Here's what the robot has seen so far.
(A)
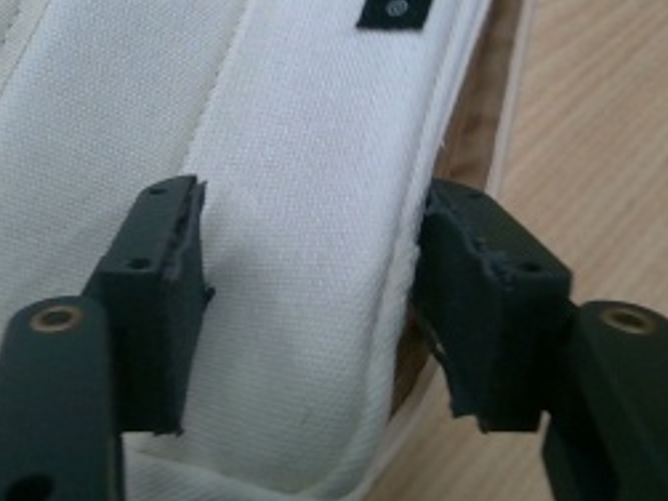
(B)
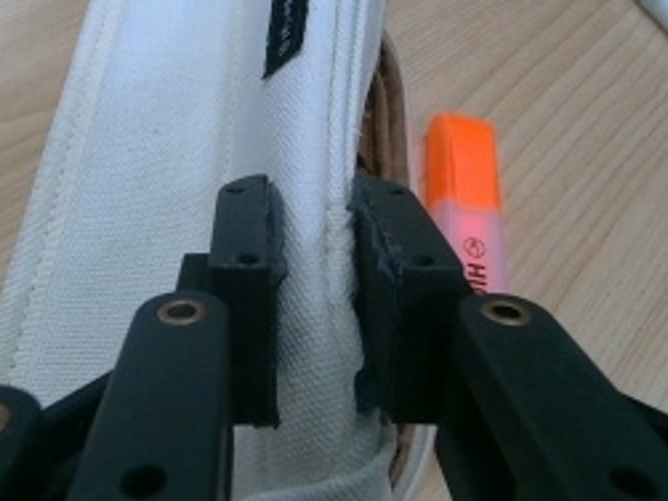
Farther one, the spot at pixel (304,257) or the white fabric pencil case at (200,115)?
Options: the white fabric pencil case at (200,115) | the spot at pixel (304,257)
the white fabric pencil case at (200,115)

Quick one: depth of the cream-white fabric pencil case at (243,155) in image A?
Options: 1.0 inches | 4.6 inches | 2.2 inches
4.6 inches

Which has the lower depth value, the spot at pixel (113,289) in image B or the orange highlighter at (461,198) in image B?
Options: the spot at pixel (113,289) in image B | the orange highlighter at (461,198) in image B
the spot at pixel (113,289) in image B

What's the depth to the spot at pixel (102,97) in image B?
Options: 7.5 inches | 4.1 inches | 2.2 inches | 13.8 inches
7.5 inches

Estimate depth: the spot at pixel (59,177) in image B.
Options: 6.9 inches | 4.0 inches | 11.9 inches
6.9 inches

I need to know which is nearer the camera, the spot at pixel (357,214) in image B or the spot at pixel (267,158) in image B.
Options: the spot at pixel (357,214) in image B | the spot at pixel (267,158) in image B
the spot at pixel (357,214) in image B

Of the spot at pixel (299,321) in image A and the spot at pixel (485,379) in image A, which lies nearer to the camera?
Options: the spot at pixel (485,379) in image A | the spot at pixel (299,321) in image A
the spot at pixel (485,379) in image A

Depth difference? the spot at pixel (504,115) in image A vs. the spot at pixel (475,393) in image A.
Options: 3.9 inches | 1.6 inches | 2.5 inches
2.5 inches

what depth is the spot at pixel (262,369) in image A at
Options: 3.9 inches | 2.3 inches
3.9 inches

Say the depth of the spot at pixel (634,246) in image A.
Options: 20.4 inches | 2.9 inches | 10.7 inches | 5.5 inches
5.5 inches

